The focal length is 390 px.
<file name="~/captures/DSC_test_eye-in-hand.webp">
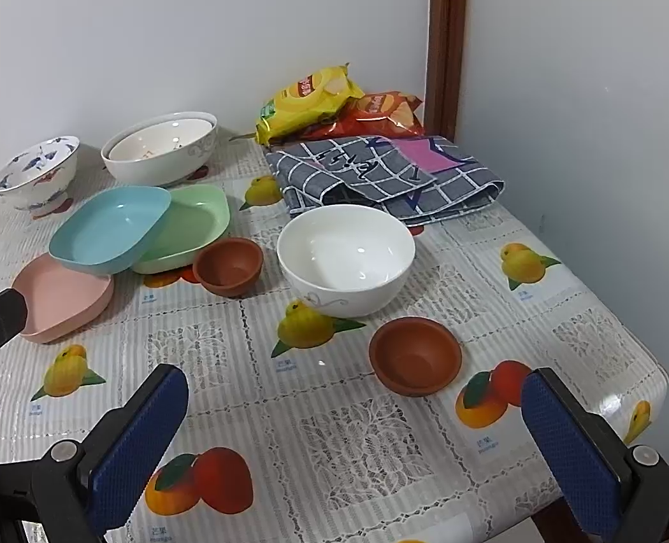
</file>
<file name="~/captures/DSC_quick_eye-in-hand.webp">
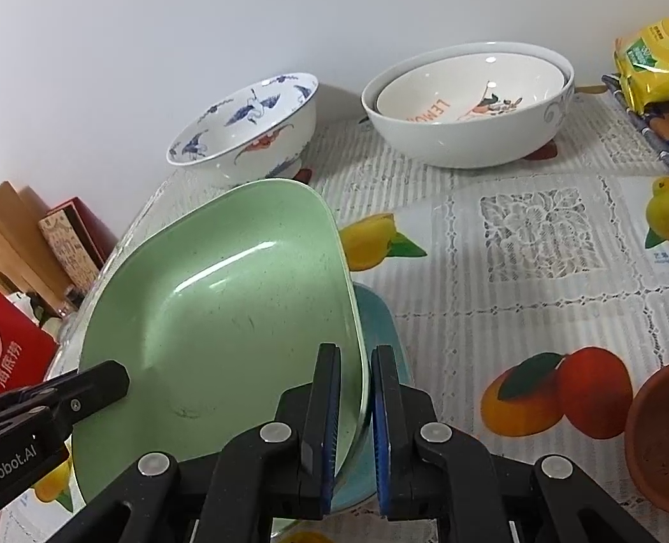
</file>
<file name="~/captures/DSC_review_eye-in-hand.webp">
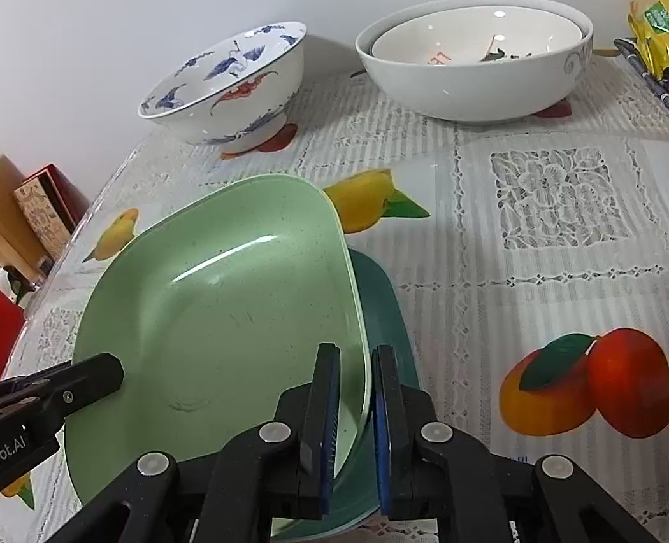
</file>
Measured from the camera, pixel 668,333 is 5.3 inches away.
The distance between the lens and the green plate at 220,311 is 6.7 inches.
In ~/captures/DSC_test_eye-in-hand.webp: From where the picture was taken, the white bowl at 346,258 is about 15.6 inches away.
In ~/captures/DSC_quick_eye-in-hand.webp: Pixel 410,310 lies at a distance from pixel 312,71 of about 13.1 inches.
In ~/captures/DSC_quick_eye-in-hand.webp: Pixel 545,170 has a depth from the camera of 11.1 inches.
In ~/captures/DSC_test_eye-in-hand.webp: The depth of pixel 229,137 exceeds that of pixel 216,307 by 12.1 inches.
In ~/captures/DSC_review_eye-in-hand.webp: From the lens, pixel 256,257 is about 6.9 inches away.
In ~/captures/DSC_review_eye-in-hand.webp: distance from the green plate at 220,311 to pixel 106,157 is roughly 22.4 inches
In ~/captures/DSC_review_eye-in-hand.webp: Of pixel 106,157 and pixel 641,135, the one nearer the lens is pixel 641,135.
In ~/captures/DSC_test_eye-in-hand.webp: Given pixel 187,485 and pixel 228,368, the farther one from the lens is pixel 228,368.
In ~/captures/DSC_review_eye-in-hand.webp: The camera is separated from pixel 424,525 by 5.1 inches.
